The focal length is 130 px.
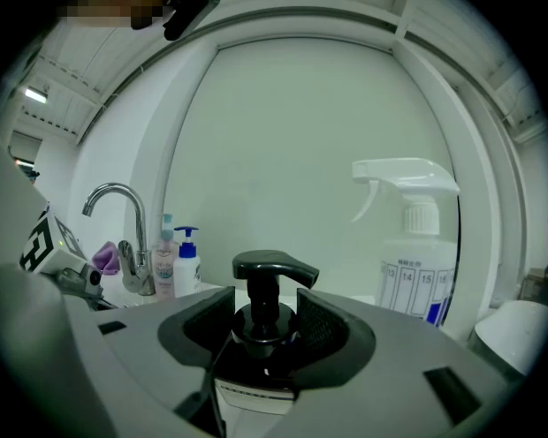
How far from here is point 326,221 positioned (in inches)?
17.34

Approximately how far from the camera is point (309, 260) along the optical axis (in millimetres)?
435

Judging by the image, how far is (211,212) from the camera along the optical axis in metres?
0.49

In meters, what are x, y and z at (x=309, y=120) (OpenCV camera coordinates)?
(0.150, -0.408, 0.478)

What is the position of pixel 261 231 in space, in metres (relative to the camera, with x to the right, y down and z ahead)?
(-0.044, 0.045, 0.459)

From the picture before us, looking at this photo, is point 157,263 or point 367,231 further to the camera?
point 367,231

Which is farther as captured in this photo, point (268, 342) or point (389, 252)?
point (389, 252)

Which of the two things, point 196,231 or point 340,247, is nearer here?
point 340,247

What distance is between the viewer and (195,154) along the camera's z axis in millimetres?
523

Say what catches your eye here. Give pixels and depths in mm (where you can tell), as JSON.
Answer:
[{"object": "dark pump bottle", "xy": [273, 266], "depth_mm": 80}, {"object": "single spray bottle", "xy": [420, 260]}]

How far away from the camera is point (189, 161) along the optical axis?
0.52m

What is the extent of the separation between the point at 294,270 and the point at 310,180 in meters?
0.43

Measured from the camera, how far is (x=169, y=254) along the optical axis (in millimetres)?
218

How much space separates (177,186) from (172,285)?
0.48 meters

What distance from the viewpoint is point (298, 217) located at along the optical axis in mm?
451

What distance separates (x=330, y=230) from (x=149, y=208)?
0.74 m

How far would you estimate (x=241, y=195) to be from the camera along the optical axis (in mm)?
478

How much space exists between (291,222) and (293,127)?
38.5cm
